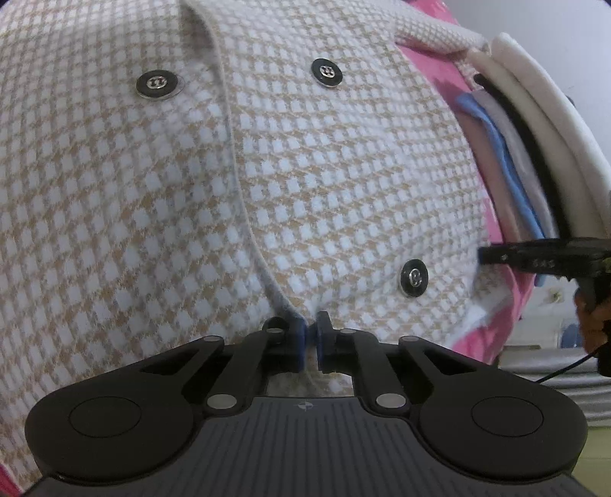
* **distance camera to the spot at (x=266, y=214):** 14.4 centimetres
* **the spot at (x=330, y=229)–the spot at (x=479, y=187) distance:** 20.3 centimetres
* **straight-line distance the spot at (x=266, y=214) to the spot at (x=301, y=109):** 7.3 centimetres
